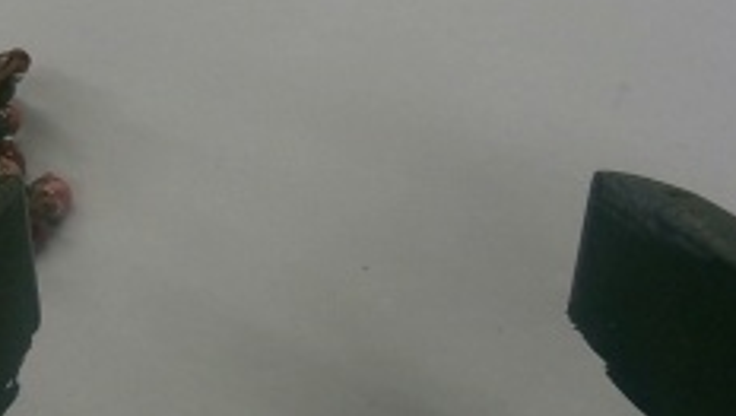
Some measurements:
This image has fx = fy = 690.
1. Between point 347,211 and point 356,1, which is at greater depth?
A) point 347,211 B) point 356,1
B
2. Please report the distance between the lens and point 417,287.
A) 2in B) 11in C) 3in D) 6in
D
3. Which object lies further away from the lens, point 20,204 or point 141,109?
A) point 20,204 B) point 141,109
B
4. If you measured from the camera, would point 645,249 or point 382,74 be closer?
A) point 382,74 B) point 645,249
B
